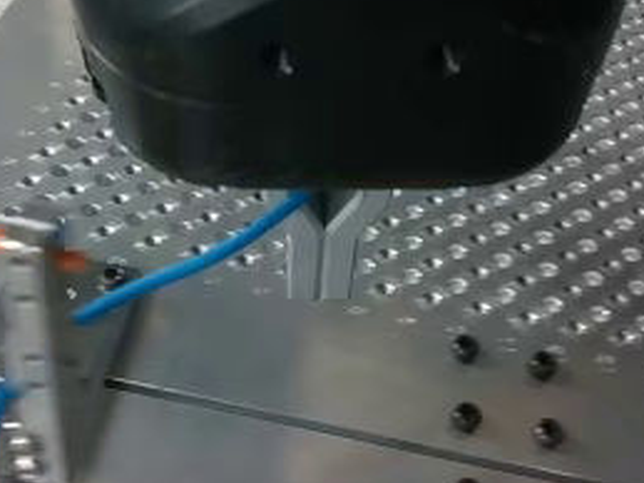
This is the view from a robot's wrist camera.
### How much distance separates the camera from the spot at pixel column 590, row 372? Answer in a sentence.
In camera coordinates, the spot at pixel column 590, row 372 has a depth of 30.9 centimeters.

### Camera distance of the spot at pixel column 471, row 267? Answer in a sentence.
In this image, the depth of the spot at pixel column 471, row 267 is roughly 33.7 centimeters.

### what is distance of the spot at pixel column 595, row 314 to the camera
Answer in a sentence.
The spot at pixel column 595, row 314 sits 33.2 centimeters from the camera.

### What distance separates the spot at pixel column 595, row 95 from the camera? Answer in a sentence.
Measured from the camera, the spot at pixel column 595, row 95 is 44.7 centimeters away.

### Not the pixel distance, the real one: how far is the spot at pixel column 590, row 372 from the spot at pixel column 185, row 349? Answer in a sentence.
The distance of the spot at pixel column 590, row 372 from the spot at pixel column 185, row 349 is about 16.0 centimeters.

